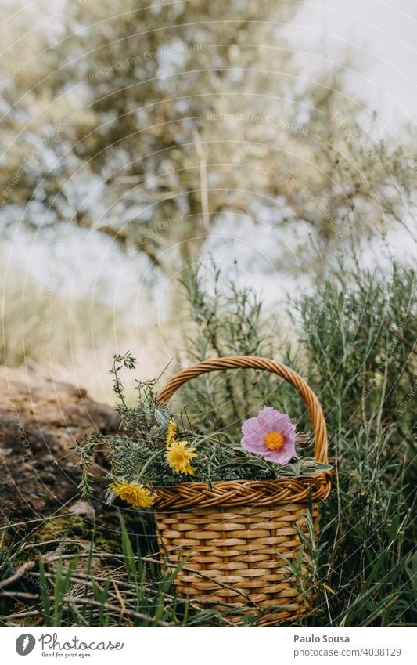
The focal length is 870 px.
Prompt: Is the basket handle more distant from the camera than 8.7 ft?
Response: no

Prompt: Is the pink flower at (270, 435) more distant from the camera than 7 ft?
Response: no

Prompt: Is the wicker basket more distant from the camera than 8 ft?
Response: no

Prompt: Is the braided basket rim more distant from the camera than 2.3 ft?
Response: yes

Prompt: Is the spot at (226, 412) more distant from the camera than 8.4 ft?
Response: no

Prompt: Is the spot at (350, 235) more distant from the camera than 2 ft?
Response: yes

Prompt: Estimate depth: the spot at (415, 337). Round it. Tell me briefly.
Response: The spot at (415, 337) sits 4 ft from the camera.

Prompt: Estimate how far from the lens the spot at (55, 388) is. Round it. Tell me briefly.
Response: The spot at (55, 388) appears at a camera distance of 5 ft.

